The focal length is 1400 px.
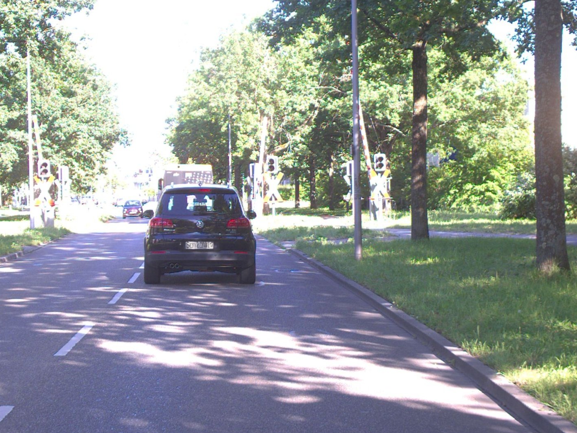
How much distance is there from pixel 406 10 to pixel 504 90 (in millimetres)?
39949

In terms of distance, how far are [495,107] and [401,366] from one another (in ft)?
187

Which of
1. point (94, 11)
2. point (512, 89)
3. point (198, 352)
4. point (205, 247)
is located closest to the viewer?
point (198, 352)

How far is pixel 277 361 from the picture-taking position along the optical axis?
12.6 meters

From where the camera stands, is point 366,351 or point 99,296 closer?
point 366,351

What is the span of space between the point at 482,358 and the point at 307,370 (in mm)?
1554

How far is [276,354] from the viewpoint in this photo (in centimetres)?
1309

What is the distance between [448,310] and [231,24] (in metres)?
59.7

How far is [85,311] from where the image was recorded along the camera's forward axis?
58.5 feet

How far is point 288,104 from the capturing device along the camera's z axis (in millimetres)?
73130

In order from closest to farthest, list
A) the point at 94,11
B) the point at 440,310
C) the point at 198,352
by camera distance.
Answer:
the point at 198,352 → the point at 440,310 → the point at 94,11

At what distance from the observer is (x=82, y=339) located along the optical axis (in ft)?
47.0

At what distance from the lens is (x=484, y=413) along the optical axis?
988 centimetres

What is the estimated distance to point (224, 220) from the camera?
21.9 m

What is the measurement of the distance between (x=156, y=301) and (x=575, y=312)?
6369 mm

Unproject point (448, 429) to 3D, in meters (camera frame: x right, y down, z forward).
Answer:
(1.03, 1.36, 9.05)

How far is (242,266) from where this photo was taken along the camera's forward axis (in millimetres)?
22134

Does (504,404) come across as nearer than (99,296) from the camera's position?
Yes

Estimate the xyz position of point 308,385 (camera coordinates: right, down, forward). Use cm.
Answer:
(16, 134, 1122)

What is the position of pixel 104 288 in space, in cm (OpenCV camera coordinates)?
(-290, 113, 2200)

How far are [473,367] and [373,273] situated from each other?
1103cm

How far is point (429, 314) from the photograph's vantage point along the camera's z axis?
15.8 meters

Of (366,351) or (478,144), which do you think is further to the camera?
(478,144)
